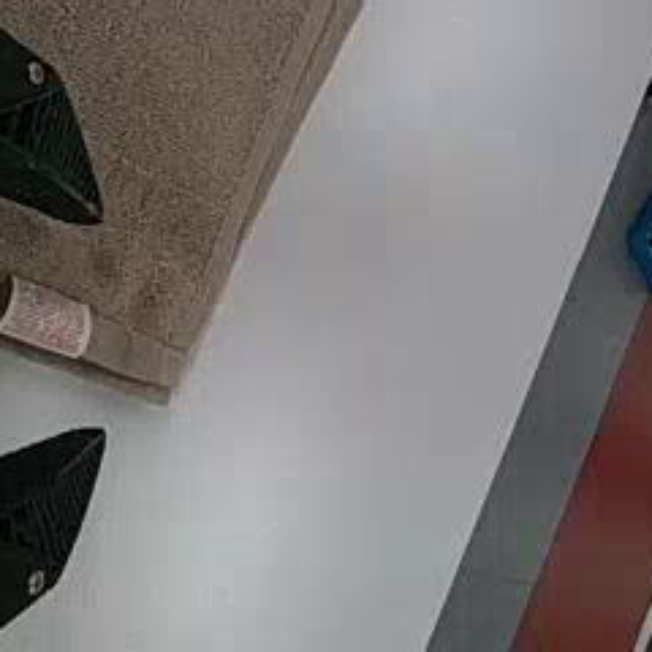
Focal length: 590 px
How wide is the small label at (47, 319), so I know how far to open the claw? Around 2 centimeters, I'd say.
